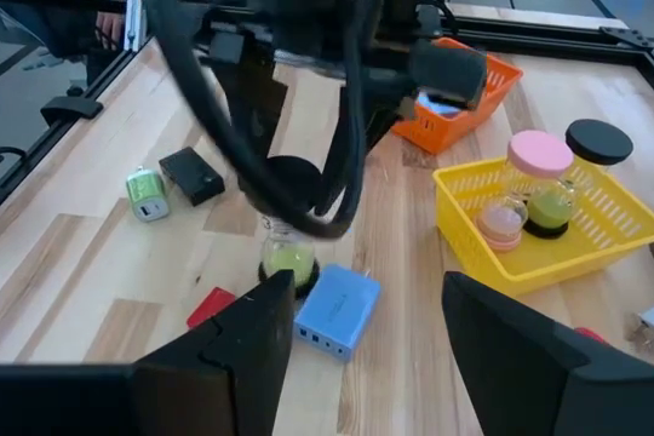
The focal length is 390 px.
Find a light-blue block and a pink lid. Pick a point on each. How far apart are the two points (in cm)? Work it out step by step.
Light-blue block: at (338, 308), depth ≈ 27.3 cm
Pink lid: at (540, 153), depth ≈ 27.8 cm
Difference across the image ≈ 18.1 cm
Depth difference = 27.8 - 27.3 = 0.5 cm
Straight-line distance = √(difference across the image² + depth difference²) = √(18.1² + 0.5²) = 18.1 cm
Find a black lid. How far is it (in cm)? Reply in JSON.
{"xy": [600, 141], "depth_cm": 29.3}
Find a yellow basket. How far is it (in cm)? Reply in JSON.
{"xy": [623, 230], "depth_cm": 32.4}
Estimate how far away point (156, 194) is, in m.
0.331
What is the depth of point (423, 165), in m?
0.418
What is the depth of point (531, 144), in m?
0.283
